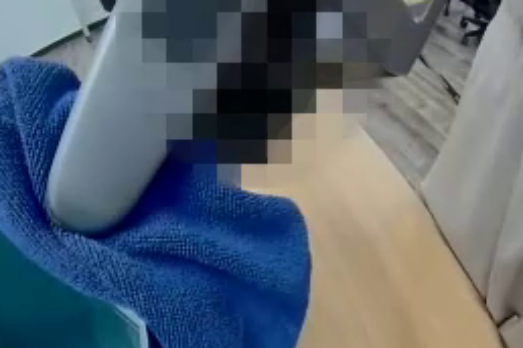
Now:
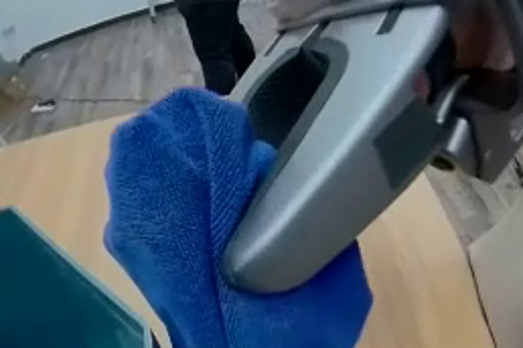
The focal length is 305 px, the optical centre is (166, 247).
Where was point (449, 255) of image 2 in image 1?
[402, 198]
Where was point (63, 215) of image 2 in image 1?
hidden
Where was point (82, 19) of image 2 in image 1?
[18, 50]
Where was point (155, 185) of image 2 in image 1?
moved
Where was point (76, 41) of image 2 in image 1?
hidden
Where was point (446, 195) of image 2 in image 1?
[399, 150]
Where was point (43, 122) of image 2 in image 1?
out of view
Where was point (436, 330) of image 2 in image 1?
[404, 268]
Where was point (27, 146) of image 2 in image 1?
out of view
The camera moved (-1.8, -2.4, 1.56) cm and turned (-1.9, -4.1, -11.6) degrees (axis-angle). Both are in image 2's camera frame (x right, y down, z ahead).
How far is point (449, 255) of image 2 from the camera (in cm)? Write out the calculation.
Same point in image 1: (402, 198)
Lens distortion: too large to triangulate
Depth by eye ≈ 34.6 cm
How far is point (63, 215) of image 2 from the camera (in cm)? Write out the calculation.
Same point in image 1: hidden, so can't triangulate
Depth by eye ≈ 54.7 cm
